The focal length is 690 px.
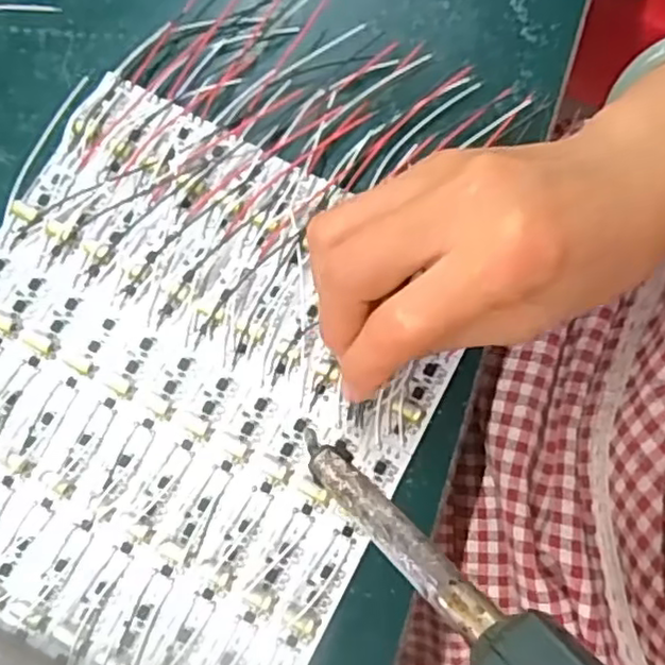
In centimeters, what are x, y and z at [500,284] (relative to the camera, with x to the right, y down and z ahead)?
(4.9, -1.3, 21.4)

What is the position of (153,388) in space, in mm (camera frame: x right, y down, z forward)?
(-72, 23, 271)

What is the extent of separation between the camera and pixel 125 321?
28.1 centimetres

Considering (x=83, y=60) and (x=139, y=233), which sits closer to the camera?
(x=139, y=233)

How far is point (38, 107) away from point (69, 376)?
0.129 m

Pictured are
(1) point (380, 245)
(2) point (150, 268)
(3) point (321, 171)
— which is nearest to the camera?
(1) point (380, 245)

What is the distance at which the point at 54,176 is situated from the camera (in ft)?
0.986

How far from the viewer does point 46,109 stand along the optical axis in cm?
31.5

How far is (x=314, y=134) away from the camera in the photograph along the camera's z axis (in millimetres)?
323

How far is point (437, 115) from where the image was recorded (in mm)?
333

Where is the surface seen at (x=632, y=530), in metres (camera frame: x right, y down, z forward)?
(0.124, 0.084, 0.292)

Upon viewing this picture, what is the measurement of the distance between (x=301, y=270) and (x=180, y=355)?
63 mm

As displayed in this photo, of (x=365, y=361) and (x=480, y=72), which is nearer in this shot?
(x=365, y=361)

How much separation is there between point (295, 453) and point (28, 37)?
232 millimetres

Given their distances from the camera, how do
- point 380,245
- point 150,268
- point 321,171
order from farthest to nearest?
1. point 321,171
2. point 150,268
3. point 380,245

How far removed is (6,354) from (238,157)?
12.9 cm

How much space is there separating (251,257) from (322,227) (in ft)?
0.210

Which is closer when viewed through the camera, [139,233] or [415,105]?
[139,233]

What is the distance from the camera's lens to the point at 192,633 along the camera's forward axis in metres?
0.237

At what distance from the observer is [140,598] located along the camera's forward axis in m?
0.240

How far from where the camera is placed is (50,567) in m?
0.240

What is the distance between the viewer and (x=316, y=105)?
0.327m
